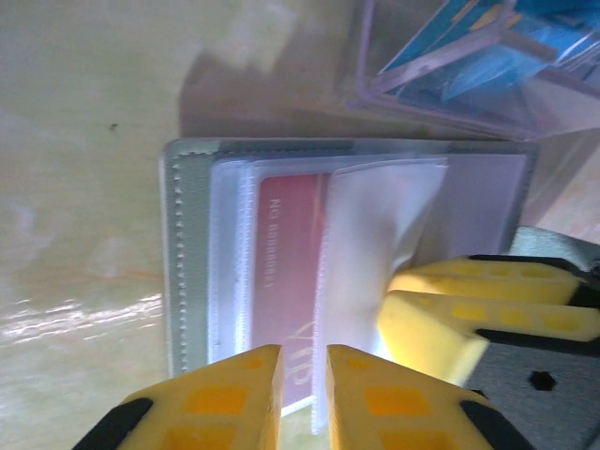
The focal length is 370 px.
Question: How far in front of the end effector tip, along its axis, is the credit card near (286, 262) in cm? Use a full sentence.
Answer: Measured along the approach axis, the fingertips are short of the credit card near (286, 262) by 2.2 cm.

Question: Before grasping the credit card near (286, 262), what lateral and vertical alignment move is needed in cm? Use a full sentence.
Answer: In the wrist camera view, aligning the jaws with the credit card near (286, 262) takes a move of 0.6 cm to the left and 0.9 cm up.

